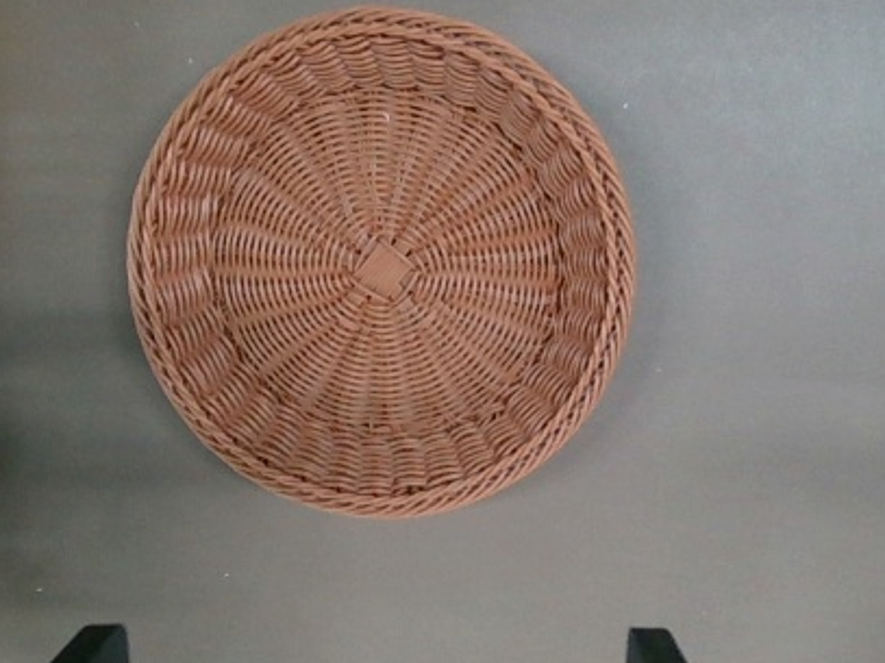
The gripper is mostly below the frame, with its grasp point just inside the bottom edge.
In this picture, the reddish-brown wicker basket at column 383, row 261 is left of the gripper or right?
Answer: Left, that's it.
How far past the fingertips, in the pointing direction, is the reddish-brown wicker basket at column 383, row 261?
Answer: 37.9 cm along the approach axis.
